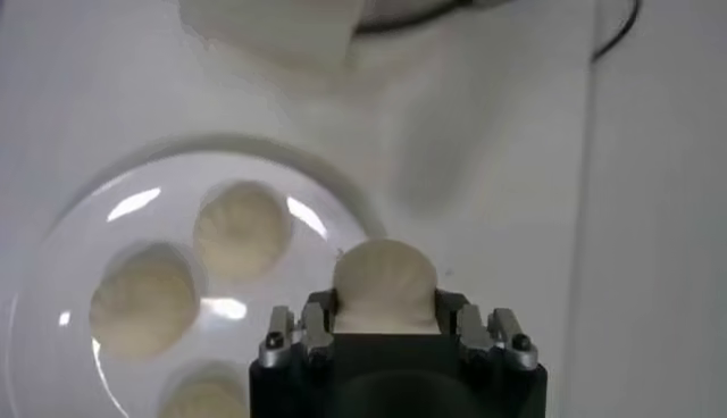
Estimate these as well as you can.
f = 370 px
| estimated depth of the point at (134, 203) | 37.8 cm |
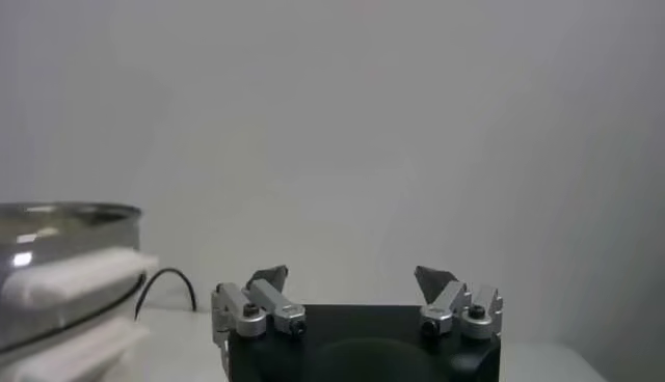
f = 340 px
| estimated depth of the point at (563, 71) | 47.8 cm |
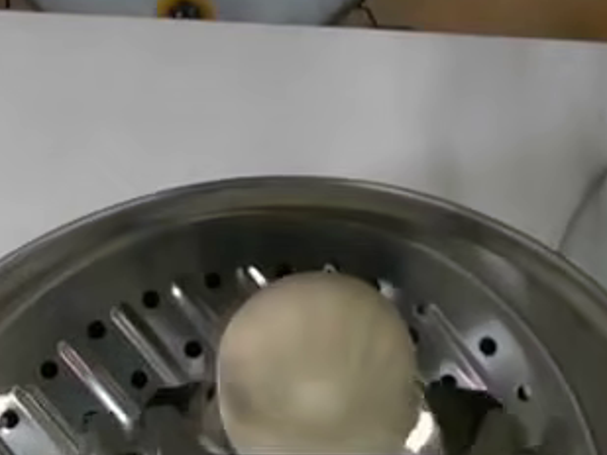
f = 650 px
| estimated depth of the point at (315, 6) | 93.6 cm |
